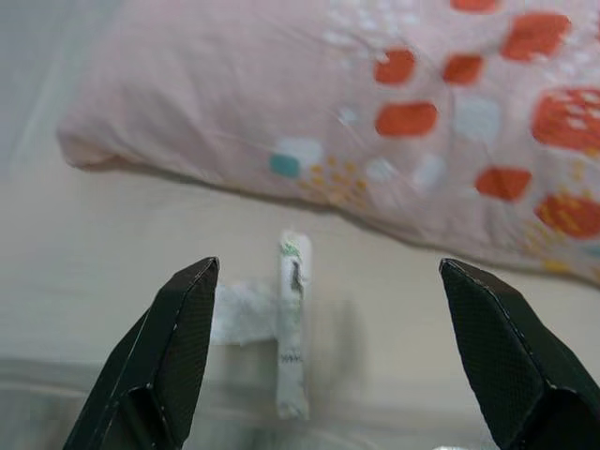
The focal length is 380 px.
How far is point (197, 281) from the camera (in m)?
0.10
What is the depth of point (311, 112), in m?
0.27
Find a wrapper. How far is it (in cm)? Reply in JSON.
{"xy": [292, 337], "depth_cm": 29.4}
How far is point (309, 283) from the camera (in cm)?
32.2
